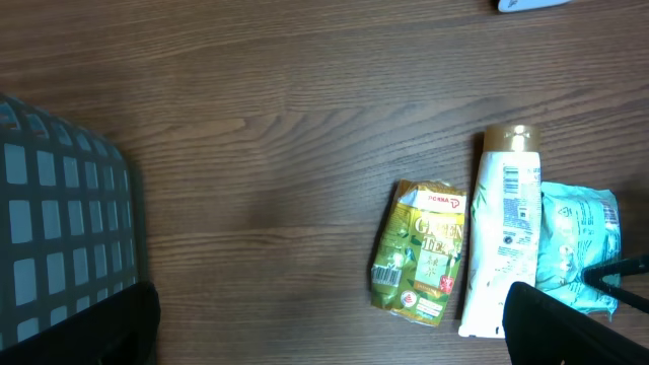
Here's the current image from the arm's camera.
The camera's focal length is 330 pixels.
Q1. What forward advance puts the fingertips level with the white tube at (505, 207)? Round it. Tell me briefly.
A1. Still 0.19 metres.

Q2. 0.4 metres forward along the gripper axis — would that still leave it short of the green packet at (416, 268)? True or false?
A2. False

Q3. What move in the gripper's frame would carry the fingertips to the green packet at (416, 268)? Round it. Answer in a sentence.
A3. Move 0.09 metres right, 0.14 metres down and 0.17 metres forward.

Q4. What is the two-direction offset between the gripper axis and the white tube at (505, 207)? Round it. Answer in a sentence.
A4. To line the gripper up with the white tube at (505, 207) in its own frame, it should move 0.17 metres right and 0.08 metres down.

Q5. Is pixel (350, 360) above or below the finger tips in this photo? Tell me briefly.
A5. In the photo, pixel (350, 360) is below the finger tips.

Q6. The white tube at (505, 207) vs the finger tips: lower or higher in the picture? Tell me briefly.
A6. In the picture, the white tube at (505, 207) appears higher than the finger tips.

